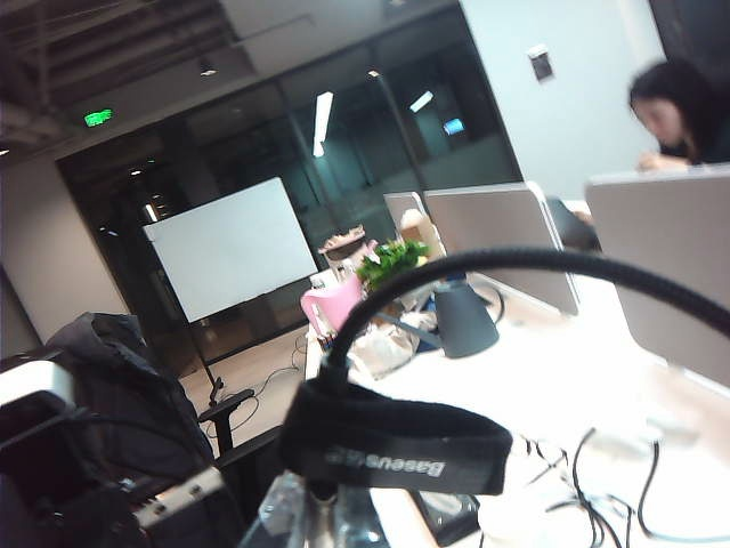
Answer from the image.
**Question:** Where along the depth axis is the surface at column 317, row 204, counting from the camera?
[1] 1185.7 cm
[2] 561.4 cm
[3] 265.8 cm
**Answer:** [2] 561.4 cm

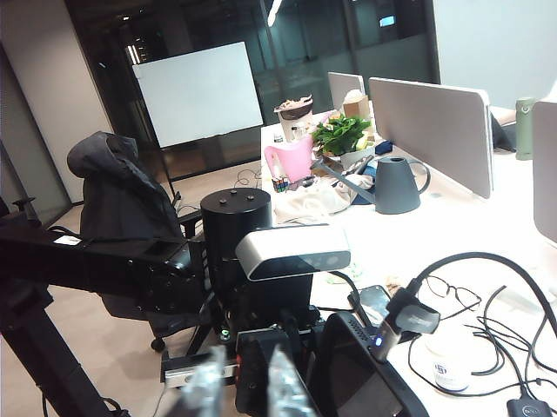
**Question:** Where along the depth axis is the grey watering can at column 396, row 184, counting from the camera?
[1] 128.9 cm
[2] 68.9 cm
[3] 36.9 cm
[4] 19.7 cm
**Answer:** [1] 128.9 cm

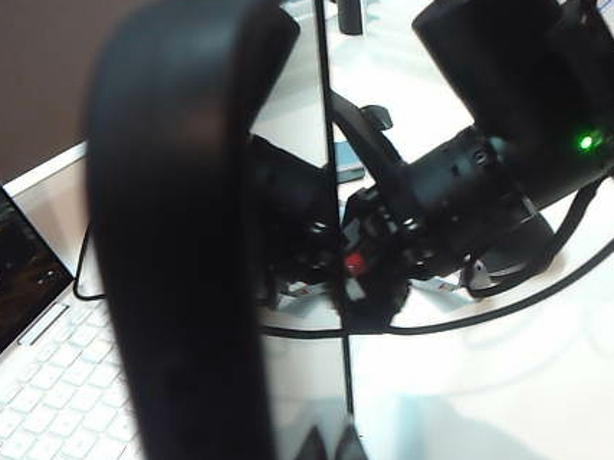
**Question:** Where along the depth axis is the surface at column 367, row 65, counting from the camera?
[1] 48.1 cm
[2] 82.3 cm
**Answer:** [2] 82.3 cm

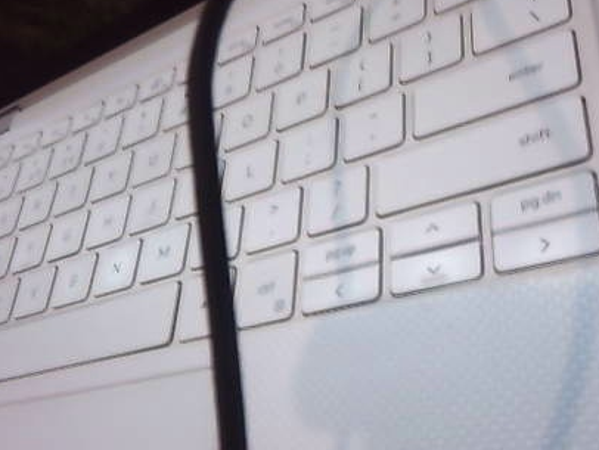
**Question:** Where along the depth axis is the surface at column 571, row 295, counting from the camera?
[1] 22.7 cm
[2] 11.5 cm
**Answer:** [2] 11.5 cm

